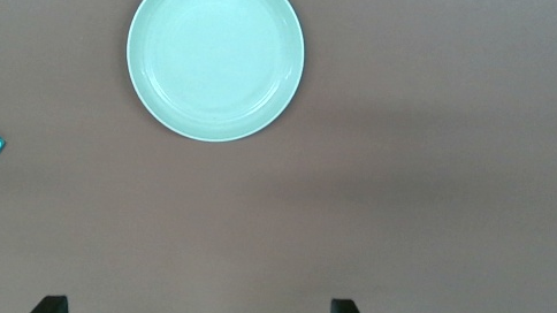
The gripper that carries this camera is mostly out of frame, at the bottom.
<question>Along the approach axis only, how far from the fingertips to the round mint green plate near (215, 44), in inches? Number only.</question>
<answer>14.5</answer>
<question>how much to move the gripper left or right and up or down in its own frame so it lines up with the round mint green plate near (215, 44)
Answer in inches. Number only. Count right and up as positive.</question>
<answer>[-0.2, 5.4]</answer>
